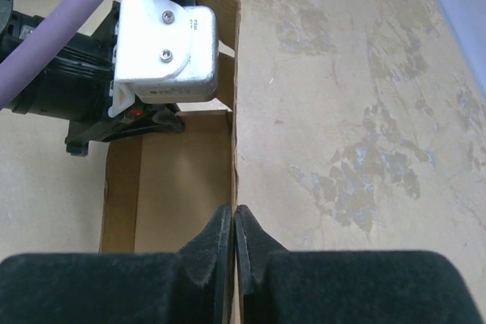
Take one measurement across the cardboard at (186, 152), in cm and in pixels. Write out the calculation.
Real size ~ 12.1 cm
Edges: (108, 152), (235, 152)
Apparent size = 235 - 108 = 127 px
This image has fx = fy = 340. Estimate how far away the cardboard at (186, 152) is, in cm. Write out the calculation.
Depth = focal length * real size / apparent size = 340 * 12.1 / 127 = 32.4 cm
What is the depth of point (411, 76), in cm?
47.3
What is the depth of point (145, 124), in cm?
26.5
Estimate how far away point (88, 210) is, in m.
0.314
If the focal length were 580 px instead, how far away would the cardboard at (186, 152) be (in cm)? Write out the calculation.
Depth = focal length * real size / apparent size = 580 * 12.1 / 127 = 55.3 cm
